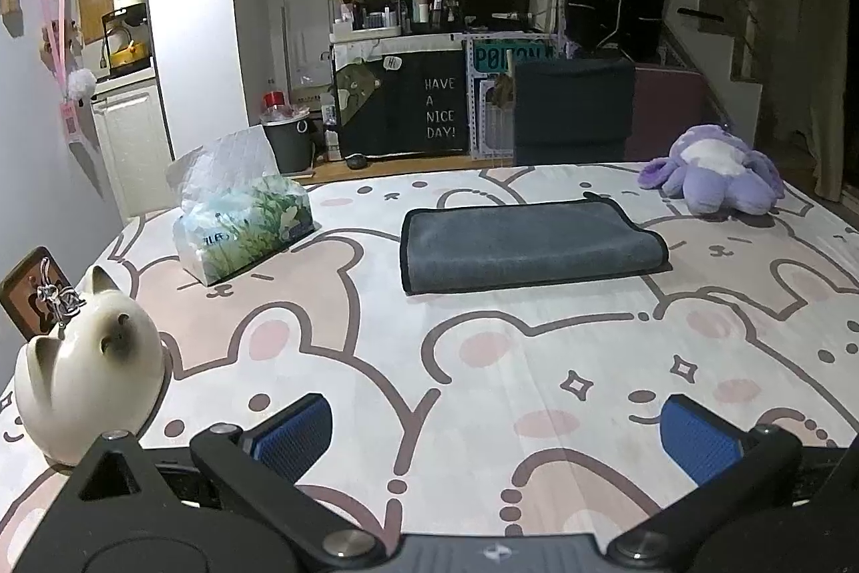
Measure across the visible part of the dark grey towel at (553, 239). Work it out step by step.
Actual size ~ 29.9 cm
Endpoints: (399, 254), (652, 231)
Apparent size = sqrt((652 - 399)**2 + (254 - 231)**2) = 254 px
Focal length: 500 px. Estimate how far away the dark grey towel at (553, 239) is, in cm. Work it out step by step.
Distance = focal length * actual size / apparent size = 500 * 29.9 / 254 = 58.9 cm
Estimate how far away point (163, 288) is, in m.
0.532
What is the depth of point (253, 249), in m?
0.563
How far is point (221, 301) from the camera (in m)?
0.510
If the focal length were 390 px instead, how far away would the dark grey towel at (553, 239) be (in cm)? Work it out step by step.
Distance = focal length * actual size / apparent size = 390 * 29.9 / 254 = 45.9 cm
